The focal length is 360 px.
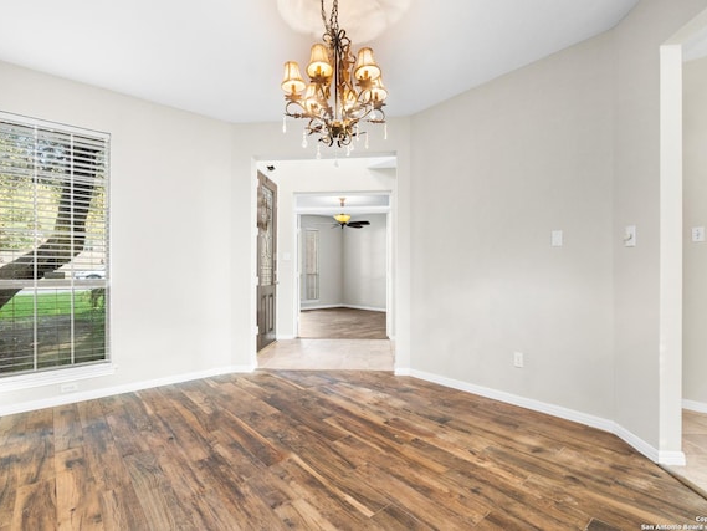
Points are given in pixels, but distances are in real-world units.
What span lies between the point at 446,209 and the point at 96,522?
3.39 meters

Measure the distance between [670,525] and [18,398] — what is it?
434 cm

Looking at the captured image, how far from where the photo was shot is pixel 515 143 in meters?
3.12

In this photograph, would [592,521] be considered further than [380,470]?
No

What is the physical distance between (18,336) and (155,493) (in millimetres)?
2112

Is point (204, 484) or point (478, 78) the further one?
point (478, 78)

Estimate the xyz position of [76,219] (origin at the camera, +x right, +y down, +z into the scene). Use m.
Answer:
(-2.44, -0.41, 3.19)

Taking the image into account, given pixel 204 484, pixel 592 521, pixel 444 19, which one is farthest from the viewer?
pixel 444 19

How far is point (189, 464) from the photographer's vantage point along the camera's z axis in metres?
2.17

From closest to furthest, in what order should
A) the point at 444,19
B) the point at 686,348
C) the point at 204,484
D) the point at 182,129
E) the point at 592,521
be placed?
the point at 592,521, the point at 204,484, the point at 444,19, the point at 686,348, the point at 182,129

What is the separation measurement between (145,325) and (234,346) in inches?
38.0

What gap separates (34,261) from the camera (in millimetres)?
2997

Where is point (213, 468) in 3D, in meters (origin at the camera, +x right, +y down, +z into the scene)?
(-0.82, 1.19, 2.13)

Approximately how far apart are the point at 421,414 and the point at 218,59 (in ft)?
10.7

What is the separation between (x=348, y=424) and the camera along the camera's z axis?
2725 mm

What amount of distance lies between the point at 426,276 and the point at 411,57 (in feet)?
6.66

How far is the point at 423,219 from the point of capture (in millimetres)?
3885

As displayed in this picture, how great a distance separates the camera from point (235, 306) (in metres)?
4.15

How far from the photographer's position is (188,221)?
12.5 ft

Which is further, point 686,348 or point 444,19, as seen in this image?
point 686,348

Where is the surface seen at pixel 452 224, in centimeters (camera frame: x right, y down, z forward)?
(98, -41, 361)

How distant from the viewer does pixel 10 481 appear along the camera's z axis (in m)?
1.99

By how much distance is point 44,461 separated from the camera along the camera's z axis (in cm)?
220
